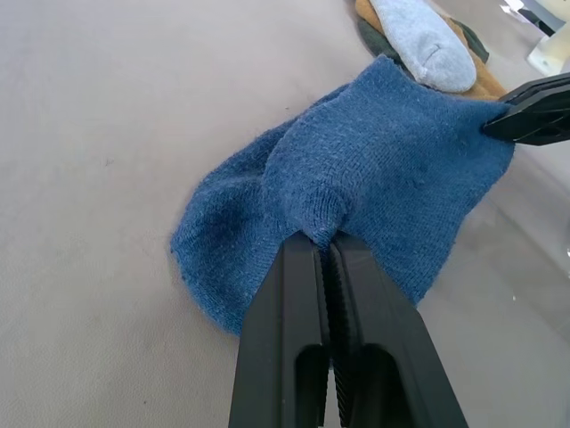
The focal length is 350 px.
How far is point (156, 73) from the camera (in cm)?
17.6
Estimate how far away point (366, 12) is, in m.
0.281
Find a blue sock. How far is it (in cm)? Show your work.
Position in the image: (386, 164)
Edge pixels: (295, 119), (416, 303)
Size in pixels = sqrt((416 - 295)**2 + (303 - 119)**2) = 220 px
Physical size ~ 7.7 cm
Depth = focal length * physical size / size in pixels = 350 * 7.7 / 220 = 12.2 cm
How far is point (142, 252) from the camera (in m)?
0.121
